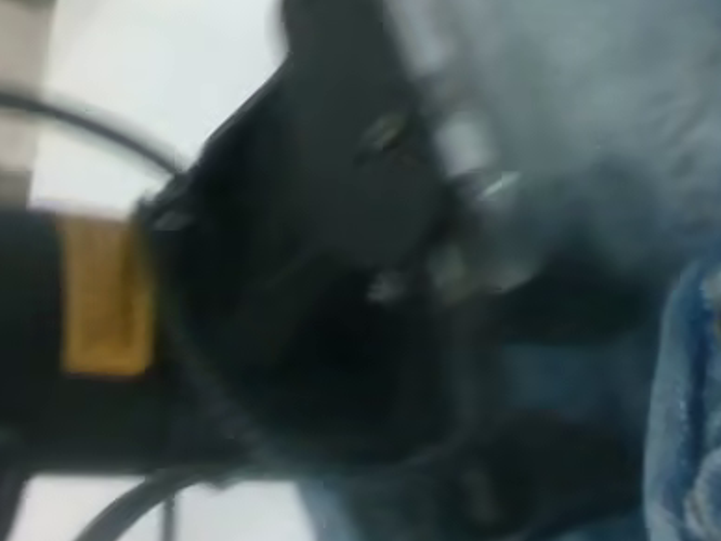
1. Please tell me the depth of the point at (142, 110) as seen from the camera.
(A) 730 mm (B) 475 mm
A
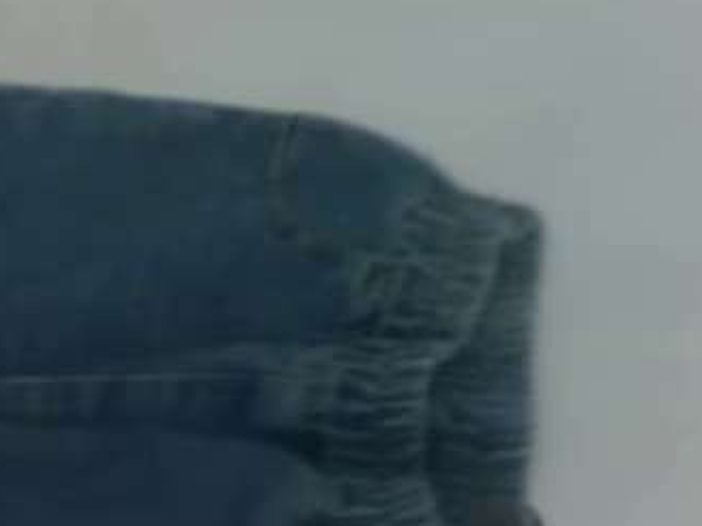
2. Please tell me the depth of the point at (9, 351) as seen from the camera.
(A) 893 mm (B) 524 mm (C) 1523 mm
B
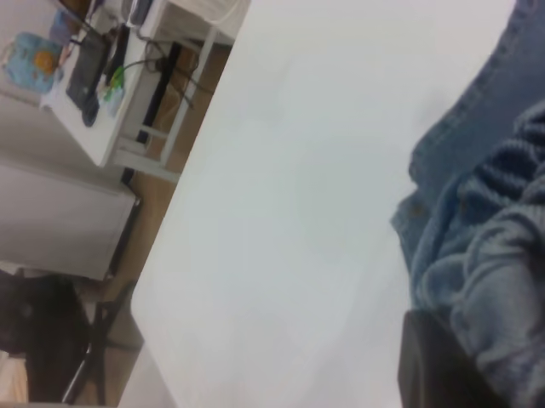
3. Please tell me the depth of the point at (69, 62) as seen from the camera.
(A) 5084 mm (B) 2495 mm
B
